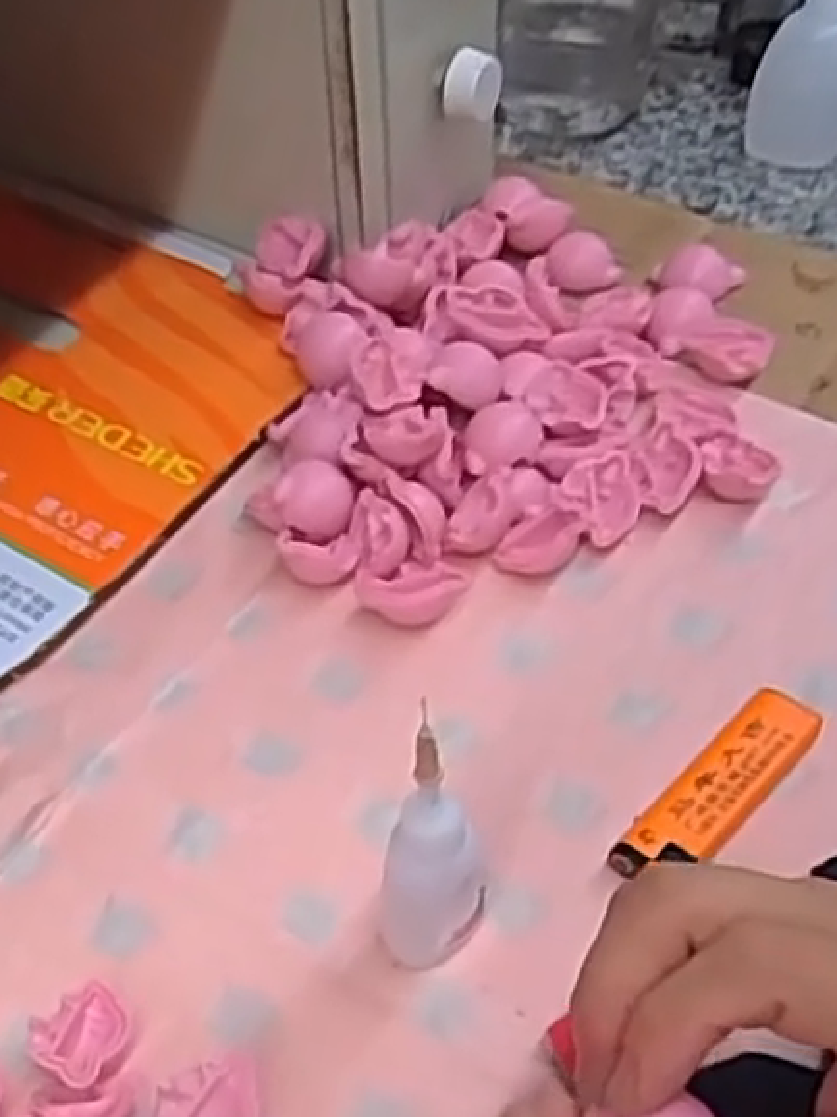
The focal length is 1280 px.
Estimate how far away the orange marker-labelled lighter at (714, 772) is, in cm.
39.3
